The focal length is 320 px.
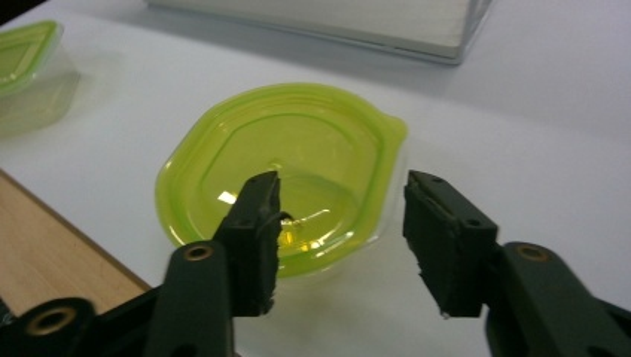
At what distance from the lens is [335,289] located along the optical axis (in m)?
0.170

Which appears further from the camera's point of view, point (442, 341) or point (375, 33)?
point (375, 33)

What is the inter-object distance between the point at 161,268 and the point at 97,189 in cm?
9.6

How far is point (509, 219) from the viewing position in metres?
0.176

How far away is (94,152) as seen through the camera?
0.266 meters

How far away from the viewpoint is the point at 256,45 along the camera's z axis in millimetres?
317

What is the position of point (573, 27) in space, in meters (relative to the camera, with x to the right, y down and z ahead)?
(0.207, -0.121, 0.257)

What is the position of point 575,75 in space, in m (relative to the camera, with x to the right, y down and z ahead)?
(0.185, -0.073, 0.228)

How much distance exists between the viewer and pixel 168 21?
0.379 metres

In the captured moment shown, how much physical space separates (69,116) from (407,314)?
0.334m

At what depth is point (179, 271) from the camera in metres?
0.064

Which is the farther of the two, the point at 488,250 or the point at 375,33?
the point at 375,33

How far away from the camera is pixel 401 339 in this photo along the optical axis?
5.93 inches

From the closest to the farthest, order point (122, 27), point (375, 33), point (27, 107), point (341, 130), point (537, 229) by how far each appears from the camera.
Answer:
point (537, 229) < point (341, 130) < point (375, 33) < point (27, 107) < point (122, 27)

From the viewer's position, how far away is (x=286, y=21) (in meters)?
0.313

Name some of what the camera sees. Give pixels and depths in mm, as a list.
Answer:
- round yellow-green container (298, 149): 209 mm

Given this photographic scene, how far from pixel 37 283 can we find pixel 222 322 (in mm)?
245

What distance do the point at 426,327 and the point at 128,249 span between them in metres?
0.181
